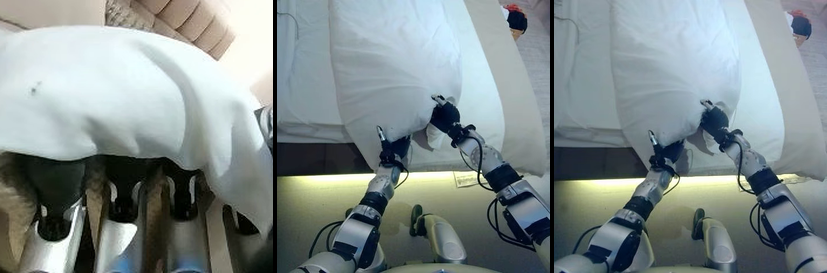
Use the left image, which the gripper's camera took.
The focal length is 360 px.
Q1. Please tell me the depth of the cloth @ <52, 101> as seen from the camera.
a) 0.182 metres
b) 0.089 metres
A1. b)

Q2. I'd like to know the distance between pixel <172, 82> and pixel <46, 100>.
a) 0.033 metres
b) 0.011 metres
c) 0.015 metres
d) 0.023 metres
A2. a)

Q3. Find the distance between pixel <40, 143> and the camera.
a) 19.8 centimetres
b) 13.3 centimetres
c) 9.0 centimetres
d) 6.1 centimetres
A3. c)

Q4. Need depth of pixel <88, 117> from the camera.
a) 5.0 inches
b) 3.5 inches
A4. b)

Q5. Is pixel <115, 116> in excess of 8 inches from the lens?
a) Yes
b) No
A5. b)

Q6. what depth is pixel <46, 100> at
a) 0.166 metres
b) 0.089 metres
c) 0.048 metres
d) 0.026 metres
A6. b)

